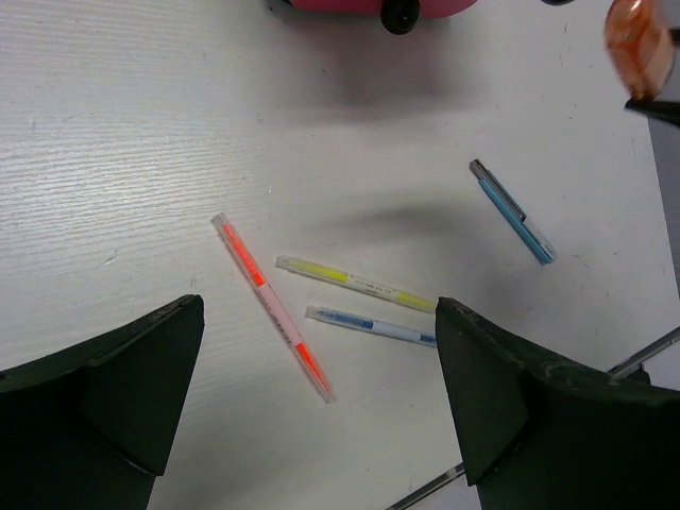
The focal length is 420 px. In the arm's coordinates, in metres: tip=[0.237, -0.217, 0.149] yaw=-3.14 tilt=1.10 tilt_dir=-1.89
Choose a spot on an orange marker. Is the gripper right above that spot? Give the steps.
Orange marker: pixel (245, 259)
Spot straight below the gripper: (211, 307)
Error right in the image ≈ 0.020 m
Error up in the image ≈ 0.031 m
Image right, in the arm's axes = (cos(yaw), sin(yaw)) = (cos(-3.14), sin(-3.14)) = (-1.000, -0.002)
Image up, in the arm's axes = (-sin(yaw), cos(yaw)) = (0.002, -1.000)
Move = error right · image right + error up · image up = 0.020 · (-1.000, -0.002) + 0.031 · (0.002, -1.000) = (-0.020, -0.031) m
Goal = tip + move = (0.237, -0.217) + (-0.020, -0.031) = (0.217, -0.248) m
Distance to move = √((-0.020)² + (-0.031)²) = 0.037 m
Lined up (within 0.02 m)? 0.037 ≥ 0.02, so no
